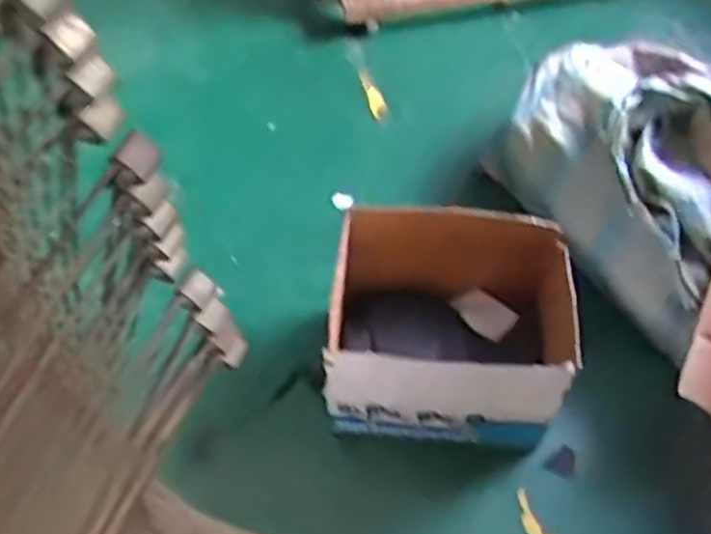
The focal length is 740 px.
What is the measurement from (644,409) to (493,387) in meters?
0.51

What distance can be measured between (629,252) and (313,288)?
0.73 metres

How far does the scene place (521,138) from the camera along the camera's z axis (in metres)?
1.83

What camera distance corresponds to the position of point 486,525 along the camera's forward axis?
1449 mm

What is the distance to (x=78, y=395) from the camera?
0.62 metres

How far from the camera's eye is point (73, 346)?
0.60 meters

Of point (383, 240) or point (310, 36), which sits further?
point (310, 36)

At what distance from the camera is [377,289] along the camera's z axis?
164.5 cm

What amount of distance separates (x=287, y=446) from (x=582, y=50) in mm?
1216

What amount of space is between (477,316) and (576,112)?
0.54 m

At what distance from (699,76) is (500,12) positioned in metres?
0.99

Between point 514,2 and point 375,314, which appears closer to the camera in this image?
point 375,314

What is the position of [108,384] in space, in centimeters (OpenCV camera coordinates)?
(-20.7, 9.9, 62.0)

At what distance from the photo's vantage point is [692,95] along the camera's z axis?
1673 mm

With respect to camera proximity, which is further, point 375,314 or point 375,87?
point 375,87

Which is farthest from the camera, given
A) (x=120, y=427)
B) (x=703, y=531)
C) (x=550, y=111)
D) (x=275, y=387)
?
(x=550, y=111)

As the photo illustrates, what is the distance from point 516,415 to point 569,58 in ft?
3.28

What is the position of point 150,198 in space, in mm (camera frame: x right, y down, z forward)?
(-127, -42, 460)

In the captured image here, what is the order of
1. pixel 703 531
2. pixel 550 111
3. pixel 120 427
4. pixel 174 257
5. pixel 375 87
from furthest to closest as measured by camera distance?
pixel 375 87 > pixel 550 111 > pixel 703 531 > pixel 120 427 > pixel 174 257

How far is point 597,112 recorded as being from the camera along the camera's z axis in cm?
166.6

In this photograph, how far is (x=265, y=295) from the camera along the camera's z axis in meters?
1.86

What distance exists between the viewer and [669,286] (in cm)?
154.7

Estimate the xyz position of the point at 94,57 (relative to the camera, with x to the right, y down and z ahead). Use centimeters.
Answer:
(-14.0, -11.2, 39.7)
